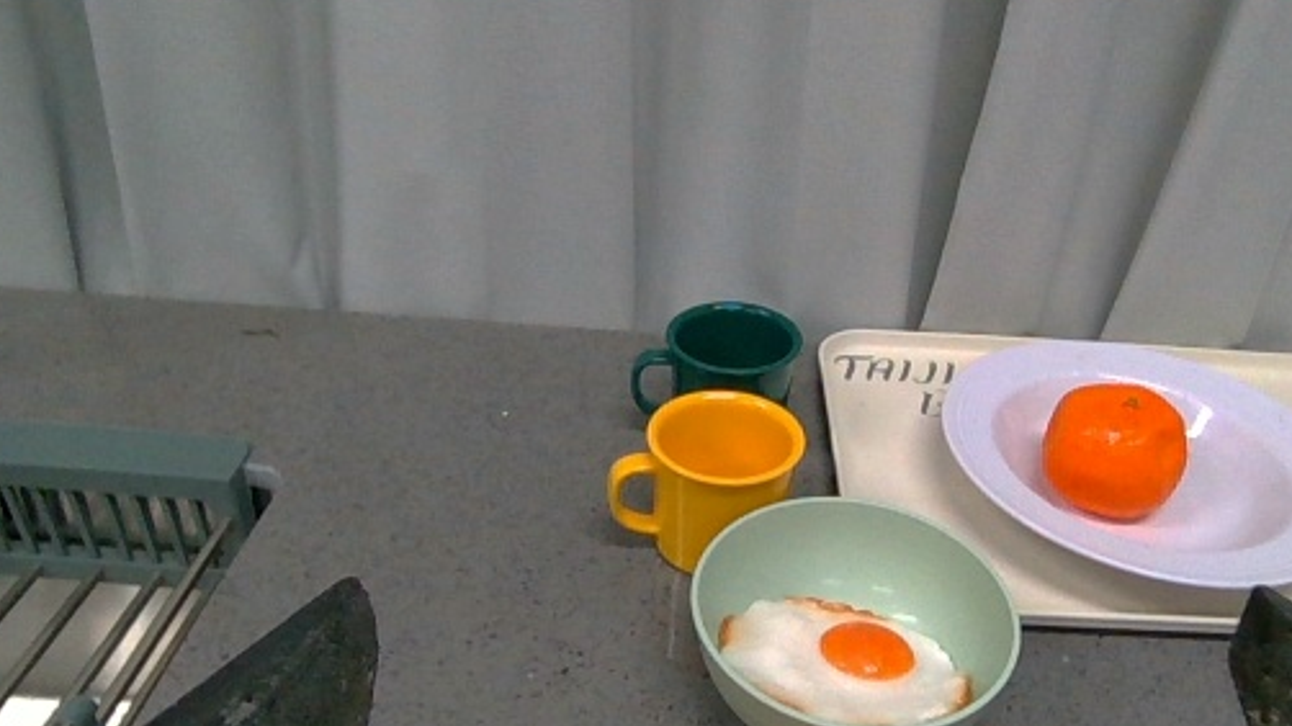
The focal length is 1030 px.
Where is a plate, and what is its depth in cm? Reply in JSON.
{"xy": [1257, 521], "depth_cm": 57.7}
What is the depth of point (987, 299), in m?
0.703
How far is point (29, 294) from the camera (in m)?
0.744
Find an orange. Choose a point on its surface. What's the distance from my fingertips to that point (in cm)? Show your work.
Where the fingertips would meet: at (804, 615), depth ≈ 10.2 cm
Orange: at (1115, 449), depth ≈ 53.8 cm
Forward = object depth − fingertip depth = 53.8 − 10.2 = 43.6 cm
Right of the fingertips ≈ 20.8 cm
Down from the fingertips ≈ -0.8 cm
Total distance = √(forward² + right² + down²) = √(43.6² + 20.8² + (-0.8)²) = 48.3 cm
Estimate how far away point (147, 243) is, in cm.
71.0
